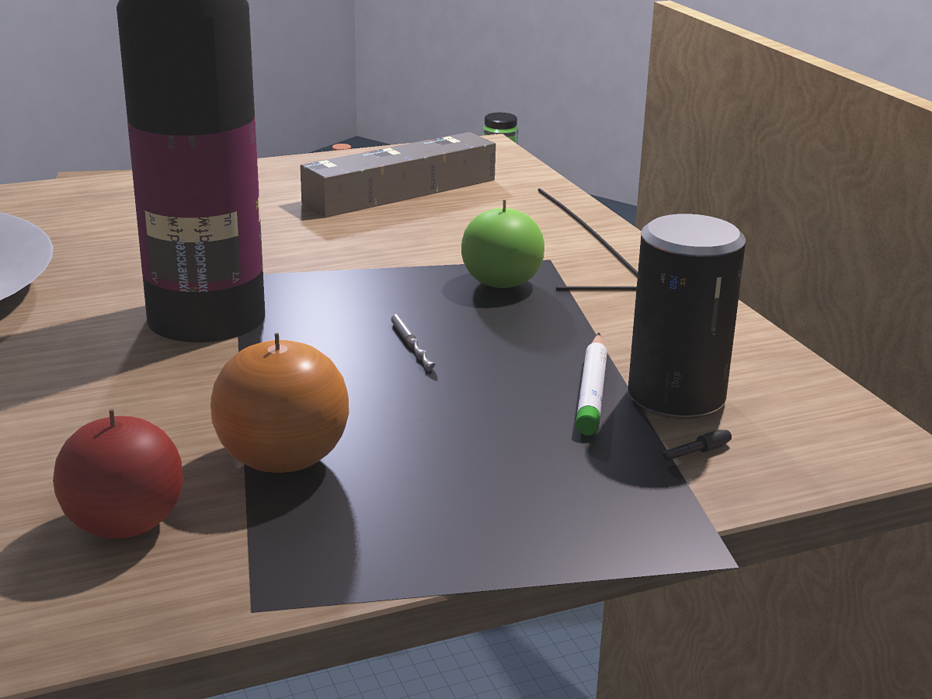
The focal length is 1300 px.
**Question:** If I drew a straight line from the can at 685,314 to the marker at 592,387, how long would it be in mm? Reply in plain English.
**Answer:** Somewhere around 84 mm.

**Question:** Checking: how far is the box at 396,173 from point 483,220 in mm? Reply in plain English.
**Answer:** 214 mm

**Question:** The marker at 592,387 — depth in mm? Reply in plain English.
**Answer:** Around 862 mm.

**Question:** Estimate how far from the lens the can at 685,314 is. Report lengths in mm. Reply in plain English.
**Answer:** About 820 mm from the camera.

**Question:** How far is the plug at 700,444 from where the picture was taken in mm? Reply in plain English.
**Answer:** It's roughly 813 mm from the lens.

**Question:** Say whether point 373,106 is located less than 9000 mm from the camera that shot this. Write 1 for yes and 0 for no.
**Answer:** 1

